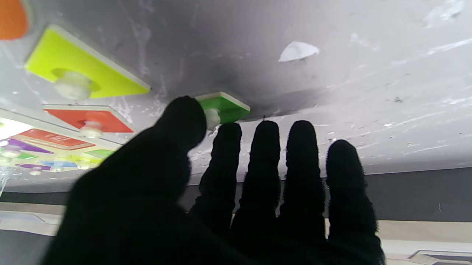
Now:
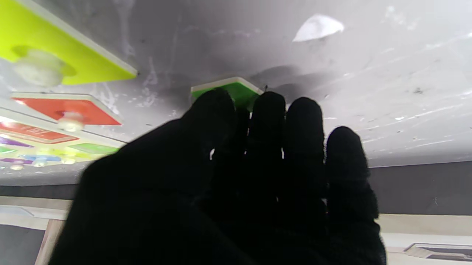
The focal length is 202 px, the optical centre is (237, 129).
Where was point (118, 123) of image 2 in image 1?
[131, 130]
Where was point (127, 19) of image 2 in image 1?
[144, 48]
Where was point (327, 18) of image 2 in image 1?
[304, 44]
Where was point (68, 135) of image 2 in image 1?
[86, 142]
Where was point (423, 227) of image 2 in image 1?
[427, 234]
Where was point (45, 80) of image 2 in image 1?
[77, 95]
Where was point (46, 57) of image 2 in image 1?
[79, 77]
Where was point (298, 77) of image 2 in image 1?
[287, 89]
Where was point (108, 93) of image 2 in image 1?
[125, 104]
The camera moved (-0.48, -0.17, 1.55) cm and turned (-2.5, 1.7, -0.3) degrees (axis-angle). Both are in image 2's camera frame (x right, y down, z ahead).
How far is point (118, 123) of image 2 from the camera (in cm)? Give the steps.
Match in image 1: (131, 130)
Lens distortion: small
Without the rotation = (131, 130) rotated by (2.5, -1.7, 0.3) degrees = (123, 121)
Disparity in x = 123 - 118 = 5 px, too small to triangulate
Depth by eye ≈ 14.8 cm
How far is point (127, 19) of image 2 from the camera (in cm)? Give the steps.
Match in image 1: (144, 48)
Lens distortion: small
Without the rotation = (144, 48) rotated by (2.5, -1.7, 0.3) degrees = (135, 36)
Disparity in y = 36 - 19 = 17 px
Pixels from centre = 36 - 129 = -93 px
Depth = (focal length · move down - pixels from centre · move ahead) / disparity = (202 · (-0.17) - (-93) · 1.55) / 17 = (-34.34 - (-144.15)) / 17 = 109.81 / 17 = 6.5 cm
